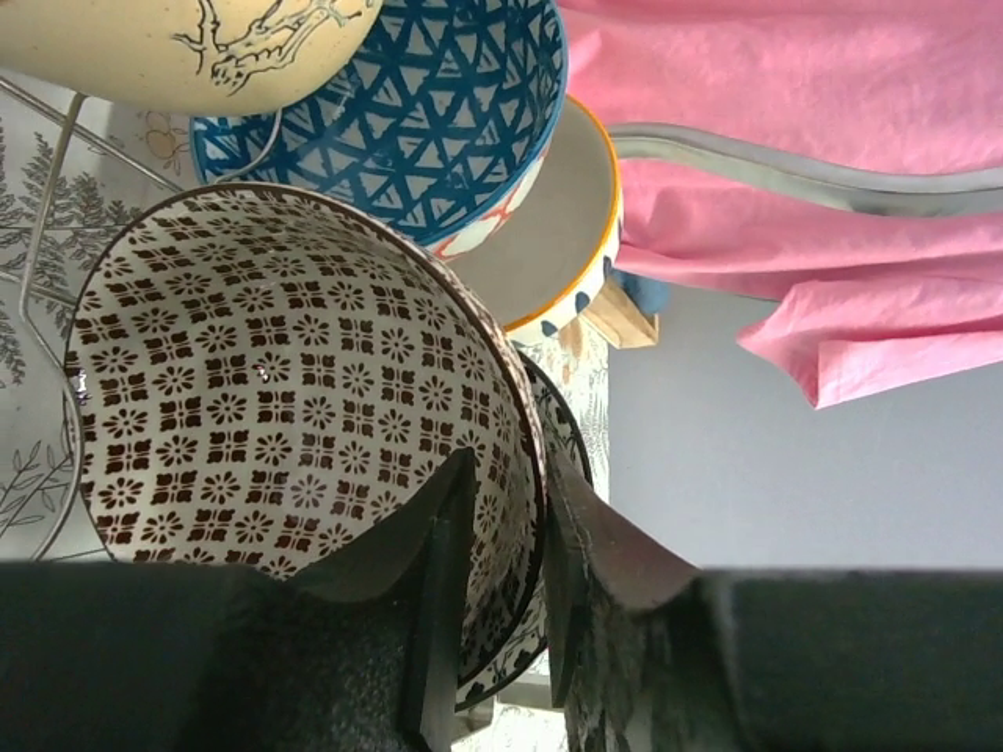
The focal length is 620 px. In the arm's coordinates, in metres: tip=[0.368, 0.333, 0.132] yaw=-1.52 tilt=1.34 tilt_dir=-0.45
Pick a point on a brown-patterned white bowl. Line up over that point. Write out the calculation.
Brown-patterned white bowl: pixel (284, 364)
Where the gripper would land: (301, 461)
Error right in the image ≈ -0.008 m
Error up in the image ≈ 0.027 m
Image right, in the arm's axes = (cos(yaw), sin(yaw)) = (cos(-1.52), sin(-1.52)) = (0.051, -0.999)
Image up, in the arm's axes = (-sin(yaw), cos(yaw)) = (0.999, 0.051)
Move = error right × image right + error up × image up = -0.008 × (0.051, -0.999) + 0.027 × (0.999, 0.051) = (0.027, 0.009) m
Target = tip + move = (0.368, 0.333) + (0.027, 0.009) = (0.395, 0.342) m
Length of the move = √(0.027² + 0.009²) = 0.028 m
Lined up before the move (within 0.02 m)? 0.028 ≥ 0.02, so no
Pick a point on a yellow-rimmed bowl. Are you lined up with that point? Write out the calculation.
Yellow-rimmed bowl: pixel (538, 273)
Where the gripper would land: (301, 461)
Error right in the image ≈ 0.060 m
Error up in the image ≈ 0.068 m
Image right, in the arm's axes = (cos(yaw), sin(yaw)) = (cos(-1.52), sin(-1.52)) = (0.051, -0.999)
Image up, in the arm's axes = (-sin(yaw), cos(yaw)) = (0.999, 0.051)
Move = error right × image right + error up × image up = 0.060 × (0.051, -0.999) + 0.068 × (0.999, 0.051) = (0.071, -0.056) m
Target = tip + move = (0.368, 0.333) + (0.071, -0.056) = (0.439, 0.277) m
Length of the move = √(0.071² + (-0.056)²) = 0.090 m
Lined up (within 0.02 m)? 0.090 ≥ 0.02, so no
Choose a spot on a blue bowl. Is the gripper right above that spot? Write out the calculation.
Blue bowl: pixel (427, 132)
Where the gripper would land: (301, 461)
Error right in the image ≈ 0.041 m
Error up in the image ≈ 0.122 m
Image right, in the arm's axes = (cos(yaw), sin(yaw)) = (cos(-1.52), sin(-1.52)) = (0.051, -0.999)
Image up, in the arm's axes = (-sin(yaw), cos(yaw)) = (0.999, 0.051)
Move = error right × image right + error up × image up = 0.041 × (0.051, -0.999) + 0.122 × (0.999, 0.051) = (0.124, -0.035) m
Target = tip + move = (0.368, 0.333) + (0.124, -0.035) = (0.492, 0.298) m
Length of the move = √(0.124² + (-0.035)²) = 0.129 m
Lined up (within 0.02 m)? 0.129 ≥ 0.02, so no
